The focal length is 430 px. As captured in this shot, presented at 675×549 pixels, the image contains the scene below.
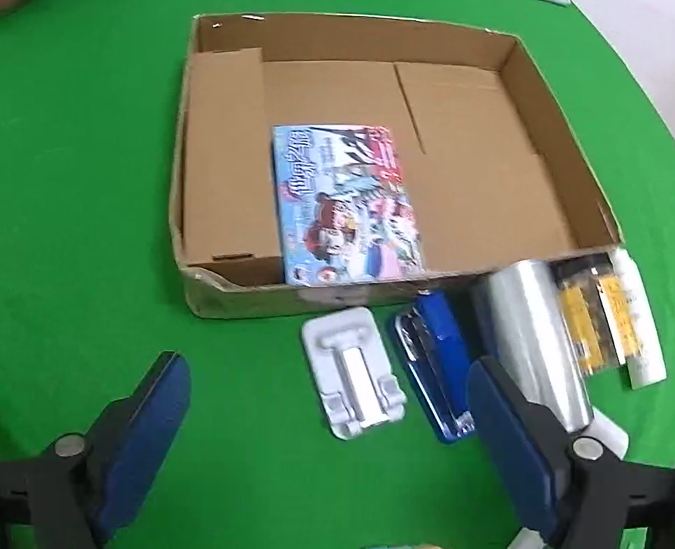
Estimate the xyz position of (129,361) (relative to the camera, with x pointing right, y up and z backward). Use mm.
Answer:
(-175, -76, -329)

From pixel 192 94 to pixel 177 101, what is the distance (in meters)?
0.09

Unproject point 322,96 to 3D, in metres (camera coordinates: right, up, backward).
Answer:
(-0.017, 0.209, -0.476)

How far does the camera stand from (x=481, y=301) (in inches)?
13.62

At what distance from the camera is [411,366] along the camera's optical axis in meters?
0.35

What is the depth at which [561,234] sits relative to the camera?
1.411ft

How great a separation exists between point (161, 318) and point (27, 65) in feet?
1.54

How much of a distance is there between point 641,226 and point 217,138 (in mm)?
537

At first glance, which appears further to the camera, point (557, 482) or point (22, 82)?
point (22, 82)

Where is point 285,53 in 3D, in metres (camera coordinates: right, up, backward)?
(-0.065, 0.275, -0.485)

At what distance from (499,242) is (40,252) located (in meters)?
0.46

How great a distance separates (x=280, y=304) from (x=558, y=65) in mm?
624

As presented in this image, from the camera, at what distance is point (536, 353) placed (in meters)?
0.31

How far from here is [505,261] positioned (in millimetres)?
406

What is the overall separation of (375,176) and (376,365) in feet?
0.57

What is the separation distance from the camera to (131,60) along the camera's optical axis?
1.561 feet

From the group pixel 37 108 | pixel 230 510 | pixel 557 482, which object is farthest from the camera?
pixel 37 108

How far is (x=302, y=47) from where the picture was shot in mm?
480

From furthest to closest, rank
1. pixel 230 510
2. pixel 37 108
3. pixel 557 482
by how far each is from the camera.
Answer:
1. pixel 37 108
2. pixel 230 510
3. pixel 557 482

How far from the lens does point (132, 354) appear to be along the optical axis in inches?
13.05

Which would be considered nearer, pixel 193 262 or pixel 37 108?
pixel 193 262

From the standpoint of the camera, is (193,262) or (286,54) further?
(286,54)

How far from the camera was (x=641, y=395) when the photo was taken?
0.38 m
